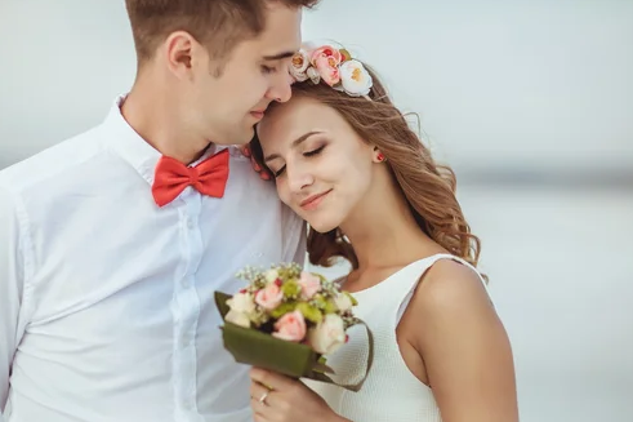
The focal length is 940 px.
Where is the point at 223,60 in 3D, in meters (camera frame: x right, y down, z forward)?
(-0.22, -0.35, 2.19)

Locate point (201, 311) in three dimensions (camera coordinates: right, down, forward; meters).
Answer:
(-0.28, 0.25, 2.31)

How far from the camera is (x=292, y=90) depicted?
2.35m

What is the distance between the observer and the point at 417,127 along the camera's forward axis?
2.75m

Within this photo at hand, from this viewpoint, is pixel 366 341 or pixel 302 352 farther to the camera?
pixel 366 341

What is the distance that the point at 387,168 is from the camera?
243cm

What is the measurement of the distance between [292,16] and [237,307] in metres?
0.74

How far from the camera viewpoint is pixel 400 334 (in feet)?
7.34

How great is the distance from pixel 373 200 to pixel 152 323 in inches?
25.0

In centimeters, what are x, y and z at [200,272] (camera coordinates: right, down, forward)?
(-29, 15, 233)

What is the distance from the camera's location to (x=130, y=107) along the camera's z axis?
7.60 feet

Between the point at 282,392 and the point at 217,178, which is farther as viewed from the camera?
the point at 217,178

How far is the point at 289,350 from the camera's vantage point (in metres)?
1.81

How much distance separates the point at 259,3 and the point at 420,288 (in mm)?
761

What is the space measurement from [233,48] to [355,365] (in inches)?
31.7

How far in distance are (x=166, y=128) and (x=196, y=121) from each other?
0.08m

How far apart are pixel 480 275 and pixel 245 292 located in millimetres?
661

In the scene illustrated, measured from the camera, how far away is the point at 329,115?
2.34m

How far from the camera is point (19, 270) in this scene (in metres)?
2.17

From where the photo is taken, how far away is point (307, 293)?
6.14 ft

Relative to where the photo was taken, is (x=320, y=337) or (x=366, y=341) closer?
(x=320, y=337)
